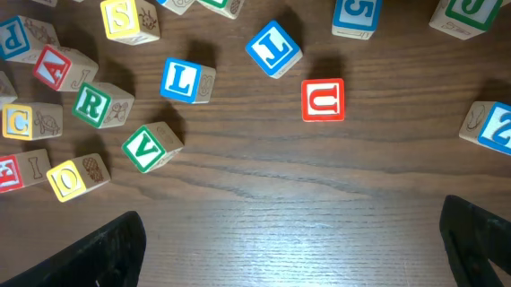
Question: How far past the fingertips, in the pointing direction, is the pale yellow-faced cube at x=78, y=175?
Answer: Approximately 13.1 cm.

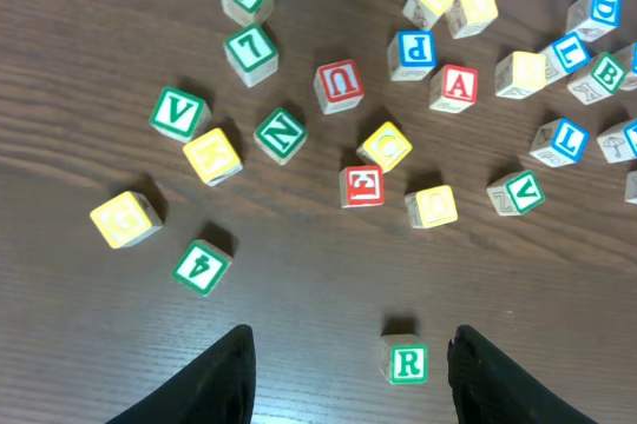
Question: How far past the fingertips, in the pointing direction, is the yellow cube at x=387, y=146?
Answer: Approximately 22.2 cm.

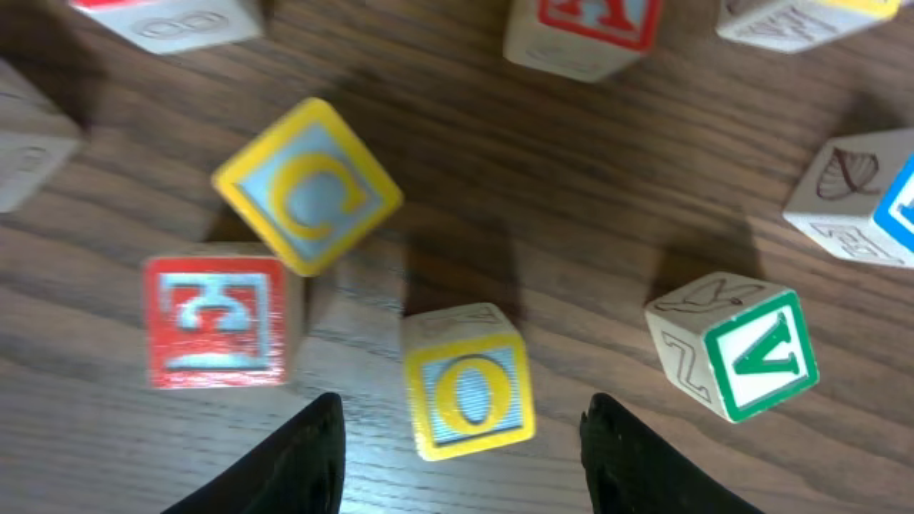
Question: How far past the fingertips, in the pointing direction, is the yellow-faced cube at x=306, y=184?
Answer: Approximately 2.7 cm.

